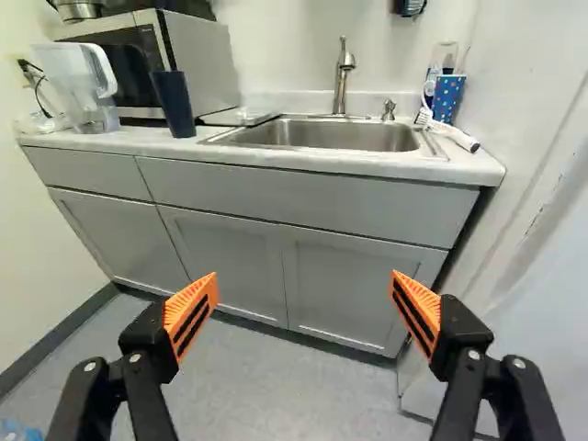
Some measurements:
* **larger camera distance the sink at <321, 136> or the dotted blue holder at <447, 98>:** The sink
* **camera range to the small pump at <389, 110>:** 83.5cm
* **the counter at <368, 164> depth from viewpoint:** 47.3cm
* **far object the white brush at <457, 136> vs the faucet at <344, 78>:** The faucet
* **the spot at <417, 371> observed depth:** 71.2cm
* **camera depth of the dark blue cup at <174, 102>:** 60.7cm
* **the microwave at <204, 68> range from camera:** 79.7cm
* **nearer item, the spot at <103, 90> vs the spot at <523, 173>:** The spot at <523, 173>
